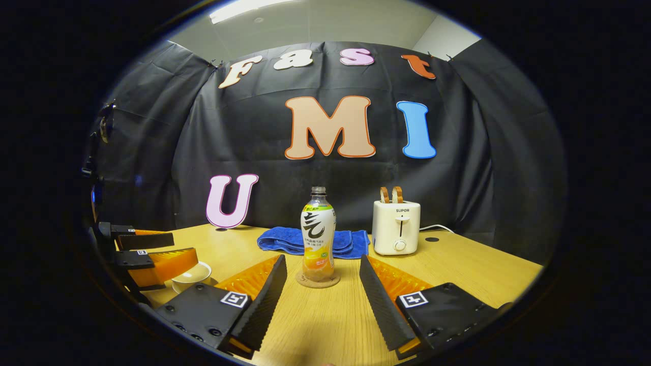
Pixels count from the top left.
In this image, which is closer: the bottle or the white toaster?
the bottle
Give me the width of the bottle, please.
5.7 centimeters
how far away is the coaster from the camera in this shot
28.2 centimeters
